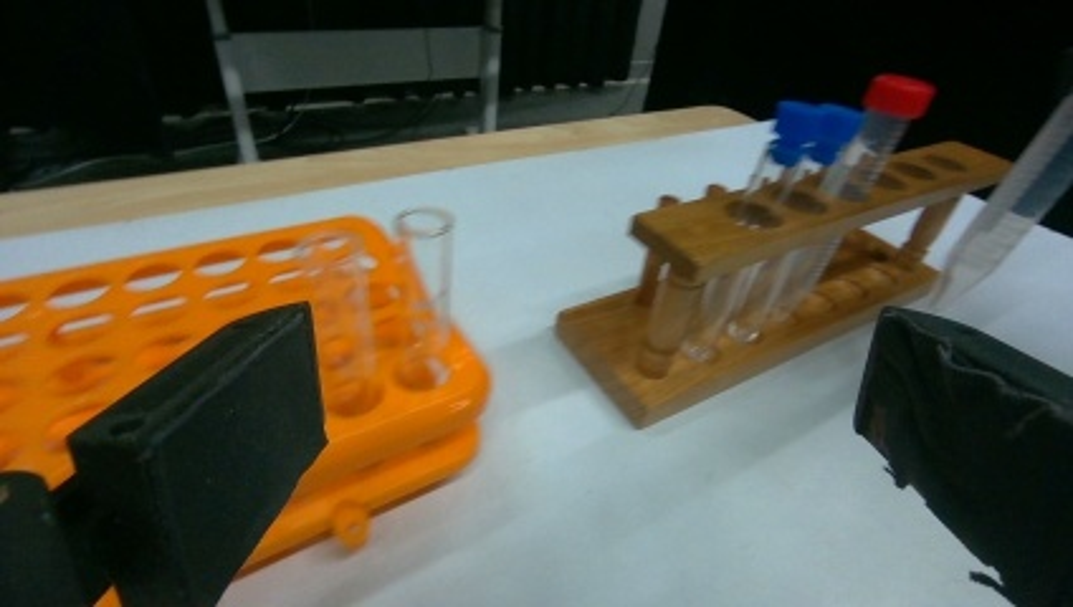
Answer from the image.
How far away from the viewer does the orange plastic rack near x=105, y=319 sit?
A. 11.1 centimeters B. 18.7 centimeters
B. 18.7 centimeters
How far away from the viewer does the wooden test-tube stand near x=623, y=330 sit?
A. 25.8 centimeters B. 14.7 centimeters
A. 25.8 centimeters
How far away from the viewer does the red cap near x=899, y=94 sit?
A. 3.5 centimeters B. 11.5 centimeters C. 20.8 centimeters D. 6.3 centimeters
C. 20.8 centimeters
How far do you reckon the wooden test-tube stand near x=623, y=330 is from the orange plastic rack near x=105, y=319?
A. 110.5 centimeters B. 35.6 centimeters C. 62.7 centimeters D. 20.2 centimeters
D. 20.2 centimeters
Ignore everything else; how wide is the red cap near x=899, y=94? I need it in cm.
2.2 centimeters
